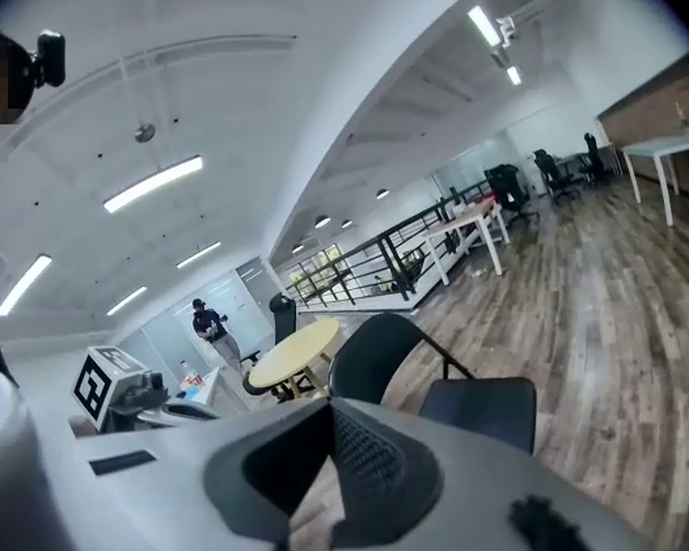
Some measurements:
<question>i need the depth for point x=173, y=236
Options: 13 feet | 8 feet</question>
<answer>13 feet</answer>
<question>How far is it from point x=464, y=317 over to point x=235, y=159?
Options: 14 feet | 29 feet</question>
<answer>14 feet</answer>
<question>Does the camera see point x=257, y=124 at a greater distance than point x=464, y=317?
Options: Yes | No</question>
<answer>Yes</answer>
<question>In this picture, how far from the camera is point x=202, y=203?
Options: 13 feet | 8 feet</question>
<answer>13 feet</answer>
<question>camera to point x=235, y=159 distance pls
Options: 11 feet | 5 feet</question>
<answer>11 feet</answer>
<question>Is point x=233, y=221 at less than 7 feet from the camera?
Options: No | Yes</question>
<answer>No</answer>
